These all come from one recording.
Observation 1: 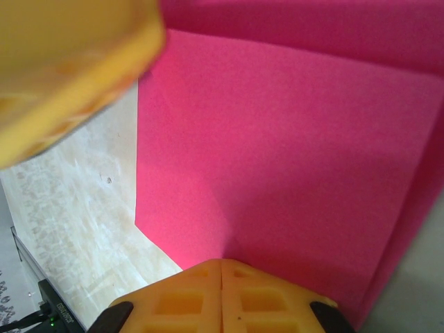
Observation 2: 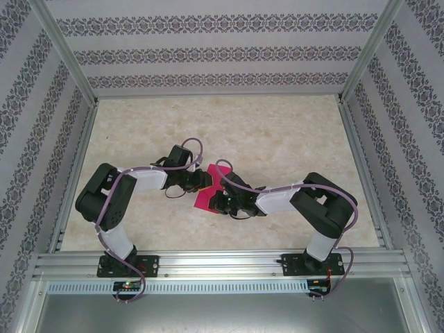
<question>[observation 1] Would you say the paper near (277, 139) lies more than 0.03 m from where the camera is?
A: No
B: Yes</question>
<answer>B</answer>
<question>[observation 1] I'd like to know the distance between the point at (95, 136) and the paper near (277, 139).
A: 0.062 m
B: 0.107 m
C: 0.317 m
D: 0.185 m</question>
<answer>B</answer>
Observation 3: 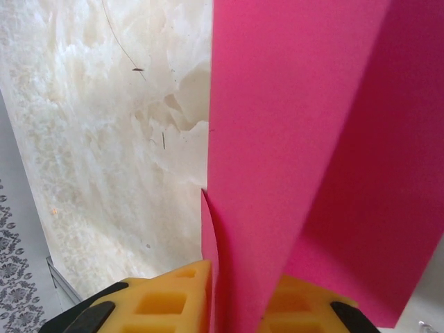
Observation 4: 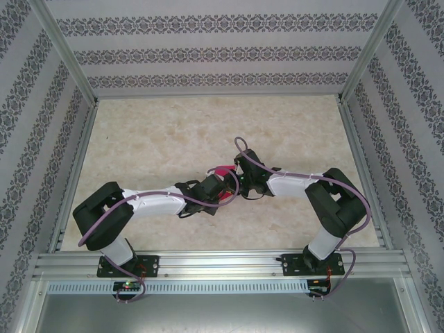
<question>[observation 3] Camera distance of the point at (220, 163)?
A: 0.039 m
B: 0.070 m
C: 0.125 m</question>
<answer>C</answer>
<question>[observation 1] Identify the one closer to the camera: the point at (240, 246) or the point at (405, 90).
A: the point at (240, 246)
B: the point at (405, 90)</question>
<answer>B</answer>
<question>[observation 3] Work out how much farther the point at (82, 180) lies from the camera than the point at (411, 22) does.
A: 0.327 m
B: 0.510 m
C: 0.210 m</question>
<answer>C</answer>
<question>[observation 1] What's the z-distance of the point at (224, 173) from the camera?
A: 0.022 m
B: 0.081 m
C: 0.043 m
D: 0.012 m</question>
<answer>B</answer>
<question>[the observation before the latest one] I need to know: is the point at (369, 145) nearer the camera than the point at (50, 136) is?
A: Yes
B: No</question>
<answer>A</answer>
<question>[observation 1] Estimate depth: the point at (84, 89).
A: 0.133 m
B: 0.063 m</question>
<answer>B</answer>
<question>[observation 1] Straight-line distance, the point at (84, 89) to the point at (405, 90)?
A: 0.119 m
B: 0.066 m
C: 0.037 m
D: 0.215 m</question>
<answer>B</answer>
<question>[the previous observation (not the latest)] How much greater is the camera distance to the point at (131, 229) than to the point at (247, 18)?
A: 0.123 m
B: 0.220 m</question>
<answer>A</answer>
